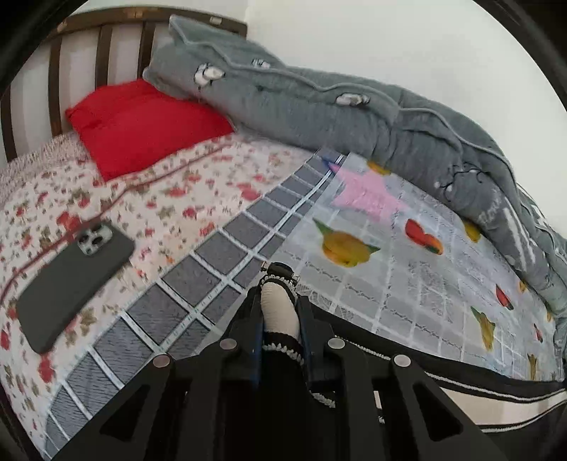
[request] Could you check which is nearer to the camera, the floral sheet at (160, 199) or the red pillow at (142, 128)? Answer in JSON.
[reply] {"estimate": "floral sheet"}
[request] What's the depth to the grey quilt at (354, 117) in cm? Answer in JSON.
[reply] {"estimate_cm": 35.2}
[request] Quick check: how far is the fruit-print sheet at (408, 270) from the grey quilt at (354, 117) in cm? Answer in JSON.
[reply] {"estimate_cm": 30.5}
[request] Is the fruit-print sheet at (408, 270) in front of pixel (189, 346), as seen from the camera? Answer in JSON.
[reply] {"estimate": false}
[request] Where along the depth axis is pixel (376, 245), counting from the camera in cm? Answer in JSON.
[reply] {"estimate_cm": 24.2}
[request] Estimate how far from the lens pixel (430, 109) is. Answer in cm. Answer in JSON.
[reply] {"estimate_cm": 30.2}
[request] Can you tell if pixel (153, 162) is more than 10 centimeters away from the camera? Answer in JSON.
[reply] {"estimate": true}
